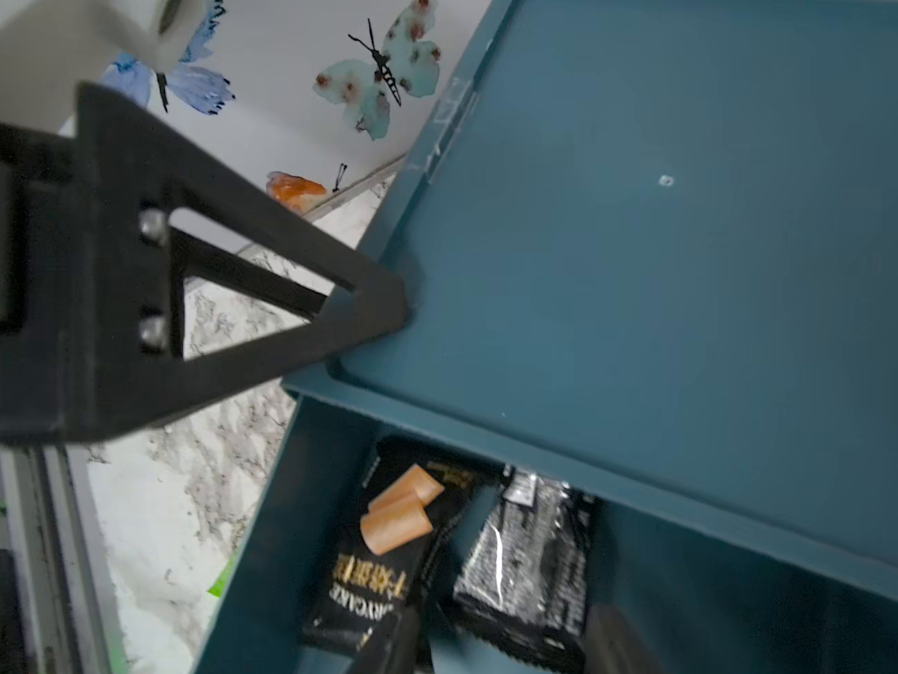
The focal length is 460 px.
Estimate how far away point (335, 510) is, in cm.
17.4
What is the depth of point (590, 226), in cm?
14.8
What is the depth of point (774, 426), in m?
0.12
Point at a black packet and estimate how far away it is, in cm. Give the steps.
Location: (369, 582)
Edges: (338, 521), (434, 570)
Span in pixels = sqrt((434 - 338)**2 + (570 - 521)**2) = 108 px
Actual span ~ 4.1 cm
Distance from the camera = focal length * actual span / span in pixels = 460 * 4.1 / 108 = 17.5 cm
